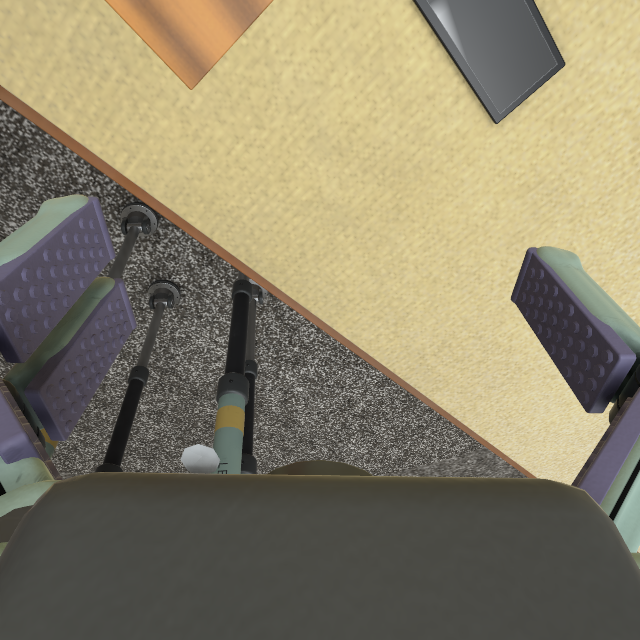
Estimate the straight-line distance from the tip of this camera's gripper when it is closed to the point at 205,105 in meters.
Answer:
0.283

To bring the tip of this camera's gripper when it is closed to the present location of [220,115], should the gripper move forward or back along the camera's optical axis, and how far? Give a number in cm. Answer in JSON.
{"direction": "forward", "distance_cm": 22.3}

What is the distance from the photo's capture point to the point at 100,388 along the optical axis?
1.607m

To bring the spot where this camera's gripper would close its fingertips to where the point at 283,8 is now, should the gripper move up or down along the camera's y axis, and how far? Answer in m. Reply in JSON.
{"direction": "up", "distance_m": 0.209}

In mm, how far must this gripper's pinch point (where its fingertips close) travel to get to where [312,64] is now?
275

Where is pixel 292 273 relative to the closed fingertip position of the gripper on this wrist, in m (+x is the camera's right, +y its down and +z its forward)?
(-0.029, -0.034, 0.328)

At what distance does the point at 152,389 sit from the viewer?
1635mm

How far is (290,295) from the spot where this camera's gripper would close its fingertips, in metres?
0.348

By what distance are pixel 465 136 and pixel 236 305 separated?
0.597m

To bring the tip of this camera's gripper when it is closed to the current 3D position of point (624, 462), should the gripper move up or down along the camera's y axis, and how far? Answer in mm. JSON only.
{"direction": "down", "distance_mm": 38}

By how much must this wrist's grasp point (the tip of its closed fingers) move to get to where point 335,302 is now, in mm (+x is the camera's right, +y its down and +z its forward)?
(18, -4, 359)

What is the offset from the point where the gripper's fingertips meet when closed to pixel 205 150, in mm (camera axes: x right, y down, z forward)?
(-98, -130, 239)

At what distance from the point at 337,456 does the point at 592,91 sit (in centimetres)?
187.5

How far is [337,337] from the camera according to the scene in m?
0.538

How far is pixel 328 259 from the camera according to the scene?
1.486 ft

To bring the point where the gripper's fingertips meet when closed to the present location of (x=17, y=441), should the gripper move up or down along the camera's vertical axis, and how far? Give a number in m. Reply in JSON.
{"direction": "down", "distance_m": 0.031}

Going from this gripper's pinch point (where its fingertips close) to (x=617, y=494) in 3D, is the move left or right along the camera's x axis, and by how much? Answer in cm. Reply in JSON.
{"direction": "right", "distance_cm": 4.4}

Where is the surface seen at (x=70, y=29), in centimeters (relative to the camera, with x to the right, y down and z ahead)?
(-17.8, -20.7, 30.9)

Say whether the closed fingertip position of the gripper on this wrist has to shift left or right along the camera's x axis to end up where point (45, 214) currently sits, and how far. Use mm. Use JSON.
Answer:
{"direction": "left", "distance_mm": 67}

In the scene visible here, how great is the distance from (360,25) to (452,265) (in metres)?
0.247
